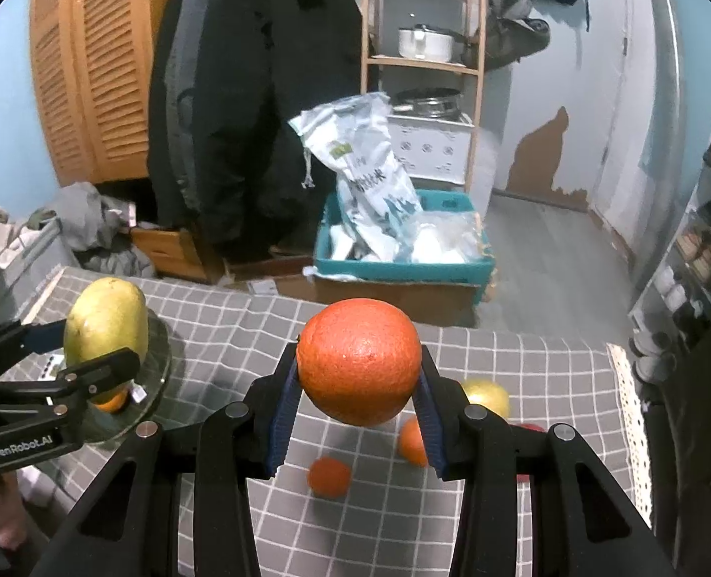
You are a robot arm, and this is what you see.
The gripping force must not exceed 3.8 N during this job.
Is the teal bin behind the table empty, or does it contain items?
It contains items.
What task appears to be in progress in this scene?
Robotic grippers appear to be picking up and sorting fruit.
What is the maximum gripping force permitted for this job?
The maximum permitted gripping force is 3.8 N.
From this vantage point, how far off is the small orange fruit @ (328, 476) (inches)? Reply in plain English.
10.3 inches, roughly.
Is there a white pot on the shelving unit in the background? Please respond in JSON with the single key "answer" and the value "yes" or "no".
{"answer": "yes"}
